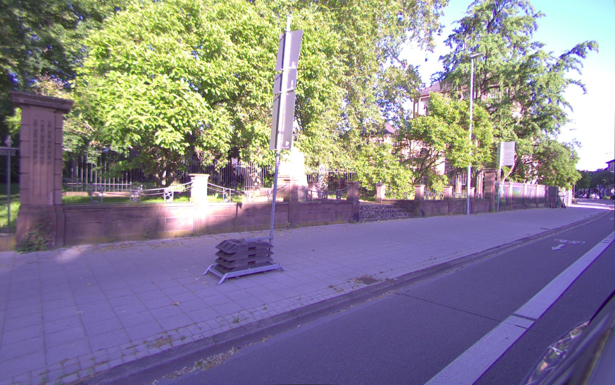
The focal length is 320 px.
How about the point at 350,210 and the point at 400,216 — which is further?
the point at 400,216

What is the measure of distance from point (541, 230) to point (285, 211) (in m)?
9.54

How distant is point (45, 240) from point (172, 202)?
301 cm

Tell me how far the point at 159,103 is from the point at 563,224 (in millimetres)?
16735

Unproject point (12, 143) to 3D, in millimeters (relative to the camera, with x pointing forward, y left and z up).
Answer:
(5728, 5238, 783)

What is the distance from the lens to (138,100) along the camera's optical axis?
18.9 ft

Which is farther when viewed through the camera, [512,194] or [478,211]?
[512,194]

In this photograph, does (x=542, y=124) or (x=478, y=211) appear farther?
(x=542, y=124)

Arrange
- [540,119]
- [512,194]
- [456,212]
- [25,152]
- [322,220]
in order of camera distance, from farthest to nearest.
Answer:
[540,119]
[512,194]
[456,212]
[322,220]
[25,152]

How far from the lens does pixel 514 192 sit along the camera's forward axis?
78.4 feet

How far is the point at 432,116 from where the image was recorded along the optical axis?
59.7 feet

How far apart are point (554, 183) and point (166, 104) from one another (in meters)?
38.0

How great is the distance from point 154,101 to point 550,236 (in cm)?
1249

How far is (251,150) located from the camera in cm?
833

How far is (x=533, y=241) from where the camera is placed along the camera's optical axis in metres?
9.70

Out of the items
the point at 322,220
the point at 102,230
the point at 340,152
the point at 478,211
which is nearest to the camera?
the point at 102,230

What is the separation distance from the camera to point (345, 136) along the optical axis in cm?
3944

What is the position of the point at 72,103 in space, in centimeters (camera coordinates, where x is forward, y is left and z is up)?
(603, 437, 156)

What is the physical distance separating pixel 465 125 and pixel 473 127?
155 centimetres

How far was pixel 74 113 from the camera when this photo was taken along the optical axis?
19.2ft

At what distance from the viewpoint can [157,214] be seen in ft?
23.9

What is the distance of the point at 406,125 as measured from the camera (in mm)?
20690

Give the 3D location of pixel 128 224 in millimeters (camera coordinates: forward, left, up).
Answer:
(6863, 3778, -731)
